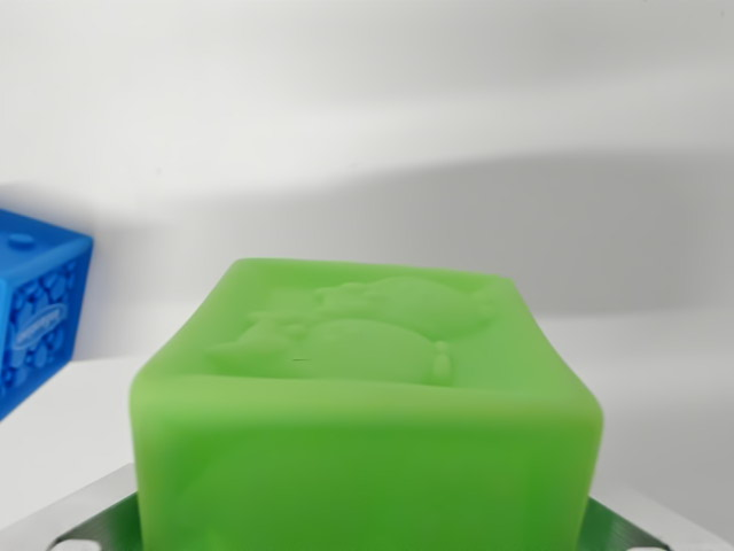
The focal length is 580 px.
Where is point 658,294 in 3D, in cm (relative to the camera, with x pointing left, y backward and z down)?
(-10.6, -22.0, 0.6)

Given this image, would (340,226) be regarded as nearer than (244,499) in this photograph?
No

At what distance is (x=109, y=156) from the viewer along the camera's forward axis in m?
0.21

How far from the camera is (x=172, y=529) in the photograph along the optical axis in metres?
0.08

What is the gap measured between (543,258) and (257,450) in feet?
0.55

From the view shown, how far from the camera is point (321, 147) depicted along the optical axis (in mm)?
206

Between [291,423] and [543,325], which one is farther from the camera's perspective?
[543,325]

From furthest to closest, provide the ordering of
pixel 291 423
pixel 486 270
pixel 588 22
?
pixel 486 270
pixel 588 22
pixel 291 423

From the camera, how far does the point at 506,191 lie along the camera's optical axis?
209 mm

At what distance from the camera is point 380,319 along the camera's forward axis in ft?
0.29

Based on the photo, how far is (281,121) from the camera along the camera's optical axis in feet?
0.67

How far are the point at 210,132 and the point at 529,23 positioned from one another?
114 millimetres

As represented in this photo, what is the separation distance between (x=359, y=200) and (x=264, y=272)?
0.382 ft

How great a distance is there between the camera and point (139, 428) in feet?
0.23

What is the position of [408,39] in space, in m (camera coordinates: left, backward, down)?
(-0.011, -0.195, -0.079)

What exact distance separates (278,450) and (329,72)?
0.514ft

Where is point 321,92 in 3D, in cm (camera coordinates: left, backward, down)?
(1.9, -20.0, -6.4)

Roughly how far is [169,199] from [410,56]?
99 millimetres

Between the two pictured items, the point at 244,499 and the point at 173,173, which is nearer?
the point at 244,499

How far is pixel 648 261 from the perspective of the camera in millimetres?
216

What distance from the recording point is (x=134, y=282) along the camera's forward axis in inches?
8.72

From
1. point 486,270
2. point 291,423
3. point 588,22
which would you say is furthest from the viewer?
point 486,270

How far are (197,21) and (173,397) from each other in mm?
164
